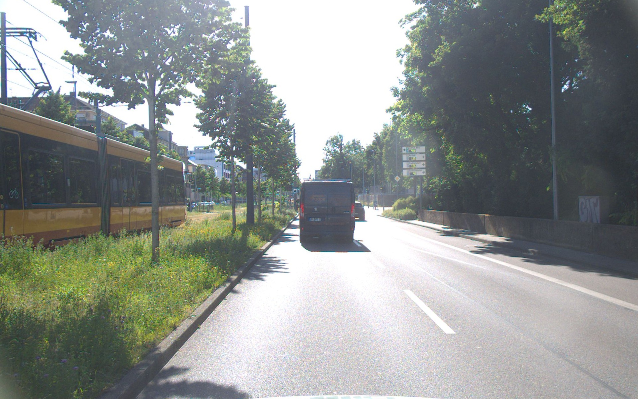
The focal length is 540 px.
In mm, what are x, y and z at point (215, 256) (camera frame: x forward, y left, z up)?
(10774, 2184, -1158)

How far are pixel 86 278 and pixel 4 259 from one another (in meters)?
2.83

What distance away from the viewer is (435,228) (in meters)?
29.2

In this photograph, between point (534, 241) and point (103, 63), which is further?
point (534, 241)

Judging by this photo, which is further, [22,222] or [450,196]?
[450,196]

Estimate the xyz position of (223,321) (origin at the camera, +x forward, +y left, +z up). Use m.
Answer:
(6.86, 1.29, -1.52)

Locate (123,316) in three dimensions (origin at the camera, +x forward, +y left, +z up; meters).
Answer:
(5.71, 2.14, -1.22)

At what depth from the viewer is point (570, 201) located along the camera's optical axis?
20027mm

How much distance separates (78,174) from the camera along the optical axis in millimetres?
15152

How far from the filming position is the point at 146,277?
831 centimetres

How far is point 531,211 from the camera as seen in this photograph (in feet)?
74.7

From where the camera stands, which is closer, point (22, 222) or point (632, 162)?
point (22, 222)

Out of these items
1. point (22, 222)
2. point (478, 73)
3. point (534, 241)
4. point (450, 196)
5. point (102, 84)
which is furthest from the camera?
point (450, 196)

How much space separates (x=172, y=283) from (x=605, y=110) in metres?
12.4

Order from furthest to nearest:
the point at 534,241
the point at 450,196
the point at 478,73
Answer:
the point at 450,196 → the point at 478,73 → the point at 534,241

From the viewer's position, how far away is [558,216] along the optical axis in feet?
59.5

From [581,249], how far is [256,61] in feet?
35.2

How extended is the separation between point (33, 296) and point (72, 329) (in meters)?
3.00

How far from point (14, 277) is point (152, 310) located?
166 inches

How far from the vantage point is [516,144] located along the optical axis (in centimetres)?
2545

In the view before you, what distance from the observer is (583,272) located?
11.5m

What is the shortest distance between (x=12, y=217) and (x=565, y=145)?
16.6 meters

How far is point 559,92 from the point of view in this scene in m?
19.8
